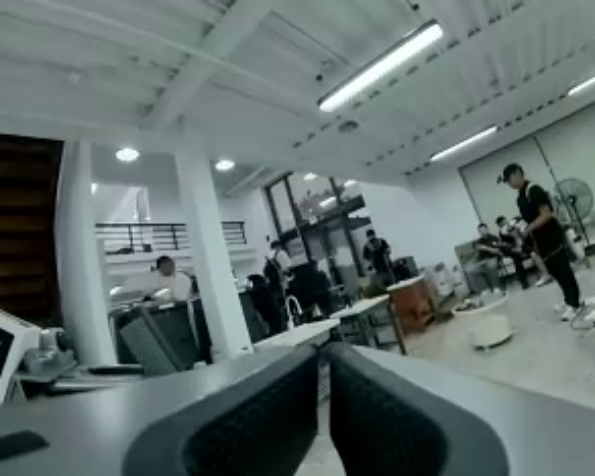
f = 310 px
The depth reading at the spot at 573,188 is 3.77 meters.
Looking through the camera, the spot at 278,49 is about 2.11 meters away.
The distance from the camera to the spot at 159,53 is 1.84 meters.
